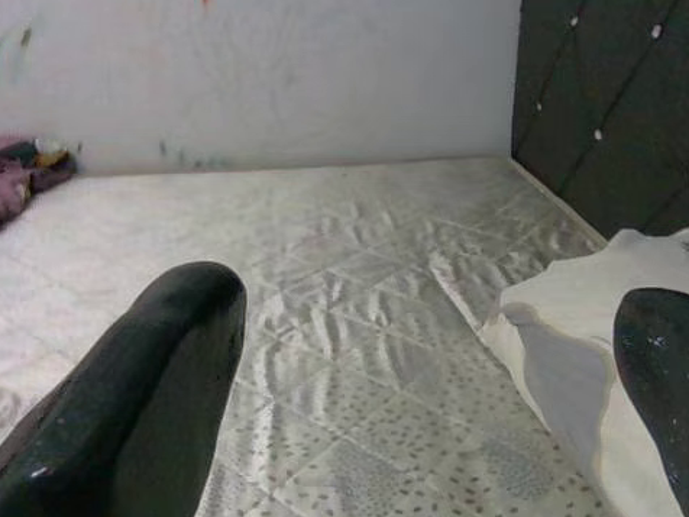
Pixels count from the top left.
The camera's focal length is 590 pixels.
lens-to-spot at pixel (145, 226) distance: 1.156 m.
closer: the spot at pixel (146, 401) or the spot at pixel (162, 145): The spot at pixel (146, 401).
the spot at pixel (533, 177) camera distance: 1.298 m.
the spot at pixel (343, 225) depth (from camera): 1.120 m.
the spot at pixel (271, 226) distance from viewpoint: 1.132 m.
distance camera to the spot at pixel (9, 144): 1.328 m.
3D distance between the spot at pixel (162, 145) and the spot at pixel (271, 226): 0.459 m.
